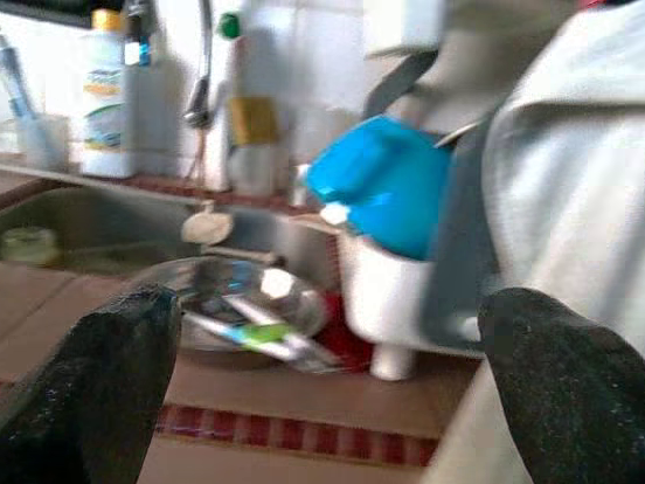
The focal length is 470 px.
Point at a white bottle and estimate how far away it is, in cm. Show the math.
Position in the image: (108, 112)
Opposite edges: (83, 93), (127, 93)
Size in the image = 127 - 83 = 44 px
True size ~ 6.1 cm
Distance = focal length * true size / size in the image = 470 * 6.1 / 44 = 65.2 cm
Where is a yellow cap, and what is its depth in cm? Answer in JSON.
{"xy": [105, 19], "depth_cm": 62.3}
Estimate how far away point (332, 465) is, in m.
0.251
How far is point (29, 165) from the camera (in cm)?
65.9
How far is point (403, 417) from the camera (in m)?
0.266
